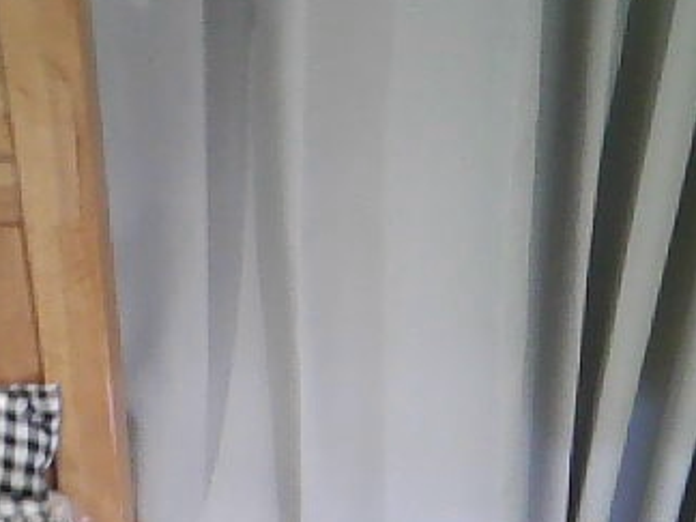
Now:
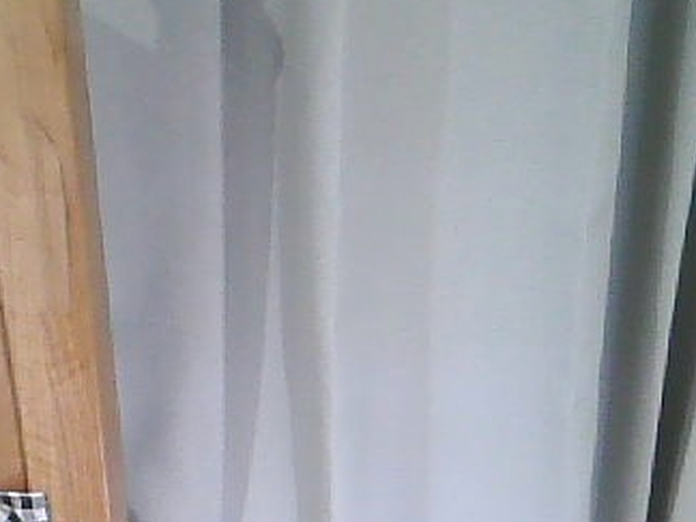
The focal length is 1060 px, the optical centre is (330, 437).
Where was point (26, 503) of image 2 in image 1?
[42, 395]
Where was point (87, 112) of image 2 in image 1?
[93, 59]
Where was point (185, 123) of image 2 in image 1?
[174, 73]
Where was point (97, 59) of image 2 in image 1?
[99, 17]
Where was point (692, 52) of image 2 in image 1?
[602, 14]
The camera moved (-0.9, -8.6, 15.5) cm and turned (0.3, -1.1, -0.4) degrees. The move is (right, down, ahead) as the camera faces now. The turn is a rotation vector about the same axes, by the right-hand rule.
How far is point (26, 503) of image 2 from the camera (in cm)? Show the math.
Match in image 1: (42, 395)
Lens distortion: small
With the camera's turn undone = (42, 395) rotated by (-0.3, 1.1, 0.4) degrees = (64, 399)
Disparity in y = 399 - 503 = -104 px
Pixels from centre = 399 - 437 = -38 px
Depth = (focal length × move down - pixels from centre × move ahead) / disparity = (1060 × (-8.6) - (-38) × 15.5) / (-104) = (-9116 - (-589)) / (-104) = -8527 / (-104) = 82.0 cm
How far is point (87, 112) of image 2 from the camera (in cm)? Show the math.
Match in image 1: (93, 59)
Lens distortion: small
With the camera's turn undone = (93, 59) rotated by (-0.3, 1.1, 0.4) degrees = (117, 65)
Disparity in y = 65 - 112 = -47 px
Pixels from centre = 65 - 437 = -372 px
Depth = (focal length × move down - pixels from centre × move ahead) / disparity = (1060 × (-8.6) - (-372) × 15.5) / (-47) = (-9116 - (-5766)) / (-47) = -3350 / (-47) = 71.3 cm
